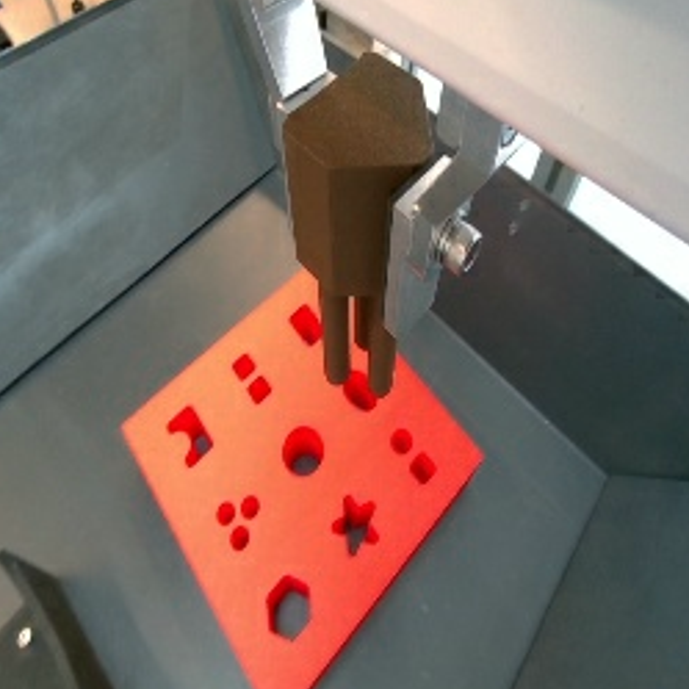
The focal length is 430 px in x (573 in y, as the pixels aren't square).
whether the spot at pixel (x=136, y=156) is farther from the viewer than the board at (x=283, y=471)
Yes
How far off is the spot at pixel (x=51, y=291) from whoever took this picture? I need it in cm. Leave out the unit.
46.2
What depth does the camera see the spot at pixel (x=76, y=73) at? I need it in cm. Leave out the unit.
46.7
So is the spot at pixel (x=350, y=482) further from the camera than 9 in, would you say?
Yes
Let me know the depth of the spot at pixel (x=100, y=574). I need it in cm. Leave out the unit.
37.9
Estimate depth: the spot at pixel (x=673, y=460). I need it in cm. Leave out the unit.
37.8
